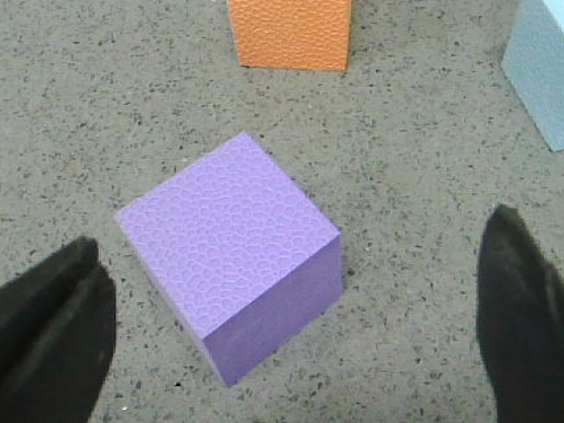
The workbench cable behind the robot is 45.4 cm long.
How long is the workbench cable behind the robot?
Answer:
45.4 cm
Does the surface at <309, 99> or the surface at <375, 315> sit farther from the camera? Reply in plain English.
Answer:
Checking the surface at <309, 99> against the surface at <375, 315>, the farther from the camera turns out to be the surface at <309, 99>.
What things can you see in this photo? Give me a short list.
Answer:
Three coloured blocks, a speckled grey surface, two dark gripper fingers
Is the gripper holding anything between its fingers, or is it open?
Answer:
Open, not gripping anything
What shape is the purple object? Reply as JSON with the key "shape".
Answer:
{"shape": "cube"}
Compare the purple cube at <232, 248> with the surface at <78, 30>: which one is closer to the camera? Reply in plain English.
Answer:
From the camera's viewpoint, the closer of the purple cube at <232, 248> and the surface at <78, 30> is the purple cube at <232, 248>.
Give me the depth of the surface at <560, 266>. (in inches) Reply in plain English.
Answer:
The image puts the surface at <560, 266> at a depth of 11.0 in.
